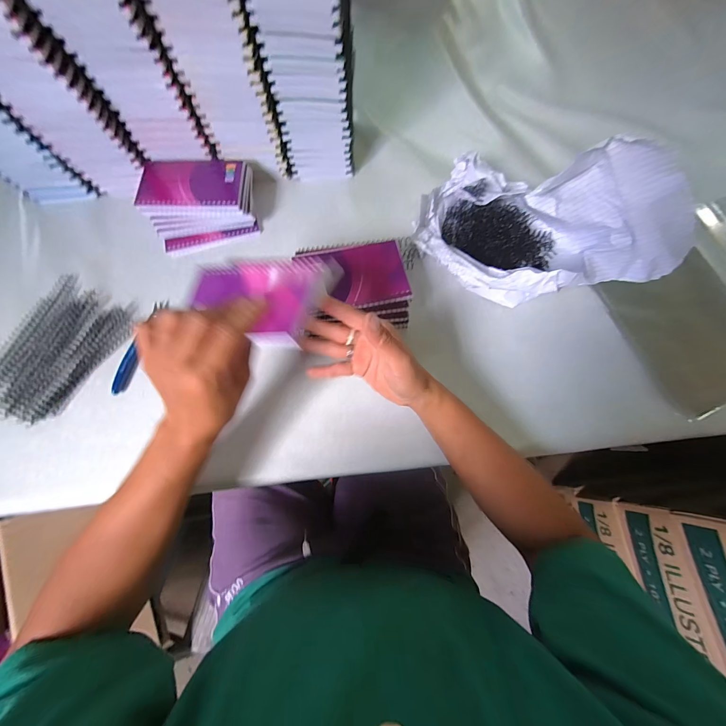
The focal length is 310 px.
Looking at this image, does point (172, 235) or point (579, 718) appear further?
point (172, 235)

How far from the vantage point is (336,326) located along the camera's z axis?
0.32m

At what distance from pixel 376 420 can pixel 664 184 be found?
0.38 meters

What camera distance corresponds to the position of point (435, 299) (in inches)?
16.43

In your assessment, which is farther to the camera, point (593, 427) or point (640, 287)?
point (640, 287)

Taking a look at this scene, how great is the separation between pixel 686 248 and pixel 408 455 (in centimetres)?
38.2

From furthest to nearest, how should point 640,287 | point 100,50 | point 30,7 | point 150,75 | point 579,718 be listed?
point 640,287
point 150,75
point 100,50
point 30,7
point 579,718

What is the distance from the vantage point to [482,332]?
40.6 cm

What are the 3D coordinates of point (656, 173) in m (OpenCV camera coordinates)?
(0.286, -0.184, 0.303)

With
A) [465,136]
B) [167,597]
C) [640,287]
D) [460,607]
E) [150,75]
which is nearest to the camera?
[460,607]

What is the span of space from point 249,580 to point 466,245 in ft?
1.74

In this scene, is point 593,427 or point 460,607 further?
point 593,427

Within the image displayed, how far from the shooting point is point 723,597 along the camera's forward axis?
18.85 inches

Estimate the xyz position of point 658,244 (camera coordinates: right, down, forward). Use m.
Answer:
(0.326, -0.131, 0.343)

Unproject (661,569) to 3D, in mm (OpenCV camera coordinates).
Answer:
(557, 385, 579)

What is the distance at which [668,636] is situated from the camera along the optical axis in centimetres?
19.4

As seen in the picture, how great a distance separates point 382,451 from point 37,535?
521 millimetres

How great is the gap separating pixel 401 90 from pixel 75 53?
1.432 feet

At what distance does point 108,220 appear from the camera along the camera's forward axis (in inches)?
18.13

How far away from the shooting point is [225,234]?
1.438 feet

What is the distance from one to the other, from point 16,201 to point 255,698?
66.5 cm

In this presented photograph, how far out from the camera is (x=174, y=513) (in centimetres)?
26.9

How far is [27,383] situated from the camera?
373mm
